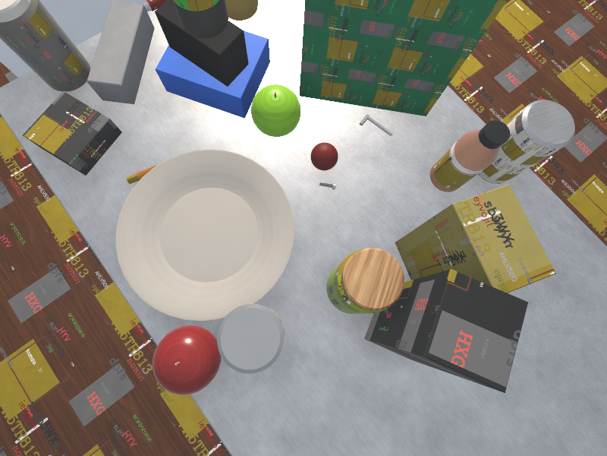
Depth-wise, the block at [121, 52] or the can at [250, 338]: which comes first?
the can
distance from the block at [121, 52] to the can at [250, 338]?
17.5 inches
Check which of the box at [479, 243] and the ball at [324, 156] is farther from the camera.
the ball
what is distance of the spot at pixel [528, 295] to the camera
19.2 inches
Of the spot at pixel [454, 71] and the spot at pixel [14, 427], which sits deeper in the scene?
the spot at pixel [14, 427]
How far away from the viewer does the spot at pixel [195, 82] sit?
19.1 inches
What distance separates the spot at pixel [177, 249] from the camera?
18.7 inches
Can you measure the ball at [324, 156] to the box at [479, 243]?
9.5 inches
